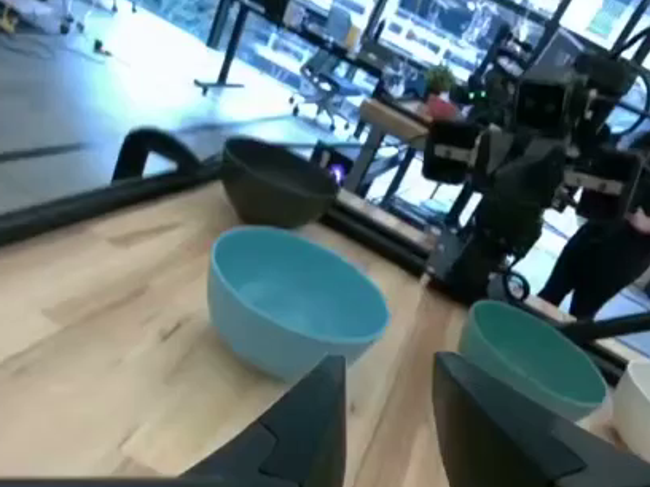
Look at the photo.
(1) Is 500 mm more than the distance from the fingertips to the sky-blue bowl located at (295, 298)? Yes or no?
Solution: Yes.
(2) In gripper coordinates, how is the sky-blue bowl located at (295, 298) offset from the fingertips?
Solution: 51 mm left; 114 mm down; 340 mm forward.
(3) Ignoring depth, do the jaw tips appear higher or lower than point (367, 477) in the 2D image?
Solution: Higher.
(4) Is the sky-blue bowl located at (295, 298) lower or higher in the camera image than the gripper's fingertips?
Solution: Higher.
